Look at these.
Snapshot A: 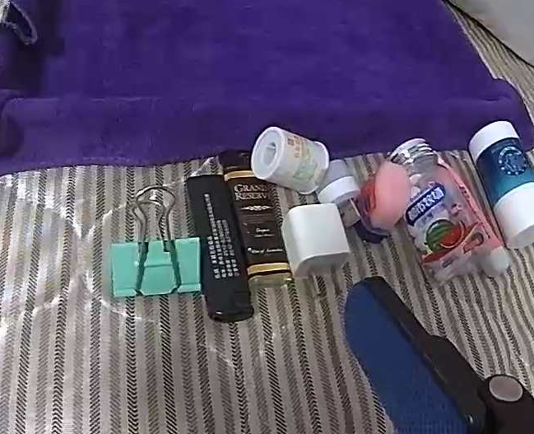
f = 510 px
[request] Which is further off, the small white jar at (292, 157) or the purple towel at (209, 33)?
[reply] the purple towel
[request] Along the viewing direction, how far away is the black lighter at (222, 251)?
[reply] 24.4 centimeters
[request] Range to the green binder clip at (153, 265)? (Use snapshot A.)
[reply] 23.1 centimeters
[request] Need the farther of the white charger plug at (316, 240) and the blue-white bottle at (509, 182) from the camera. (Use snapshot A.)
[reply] the blue-white bottle
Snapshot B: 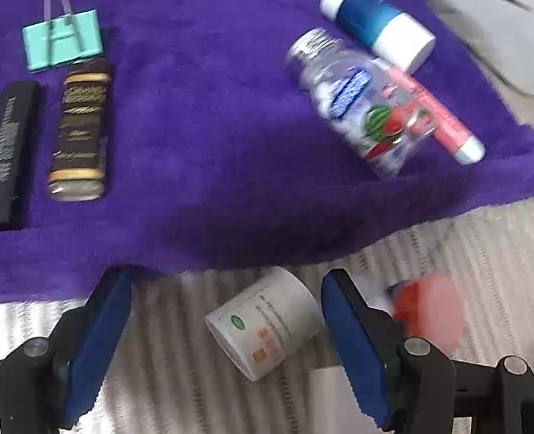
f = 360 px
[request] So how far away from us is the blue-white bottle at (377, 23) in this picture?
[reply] 19.5 centimeters
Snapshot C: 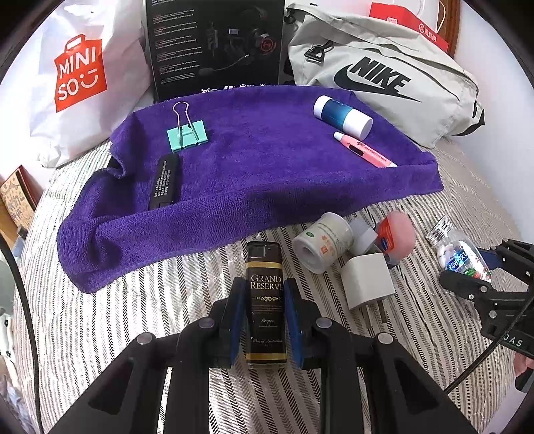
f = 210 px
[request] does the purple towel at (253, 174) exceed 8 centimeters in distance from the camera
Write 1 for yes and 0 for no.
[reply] 1
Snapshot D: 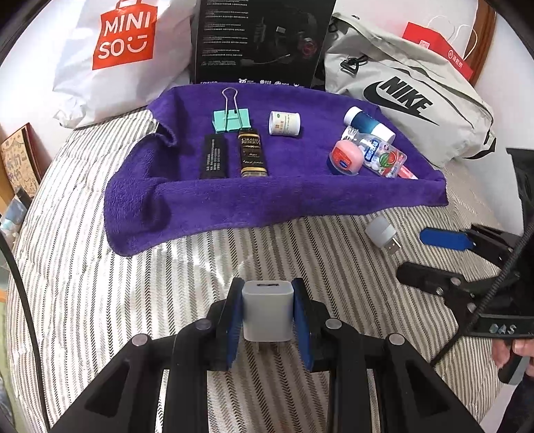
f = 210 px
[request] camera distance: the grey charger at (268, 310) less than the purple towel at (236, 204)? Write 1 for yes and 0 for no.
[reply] 1
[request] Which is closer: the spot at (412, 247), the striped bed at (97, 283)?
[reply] the striped bed at (97, 283)
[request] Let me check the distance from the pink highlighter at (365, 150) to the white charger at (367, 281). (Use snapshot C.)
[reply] 15.6 centimeters
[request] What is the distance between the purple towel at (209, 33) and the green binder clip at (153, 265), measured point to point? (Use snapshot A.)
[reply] 18.4 centimeters
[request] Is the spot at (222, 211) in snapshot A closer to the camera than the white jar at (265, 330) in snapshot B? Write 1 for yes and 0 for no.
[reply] 0
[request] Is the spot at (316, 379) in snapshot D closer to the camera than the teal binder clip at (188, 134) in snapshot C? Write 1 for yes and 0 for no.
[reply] 1
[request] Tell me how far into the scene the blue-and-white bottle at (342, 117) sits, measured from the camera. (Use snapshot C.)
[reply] 21.2 centimeters
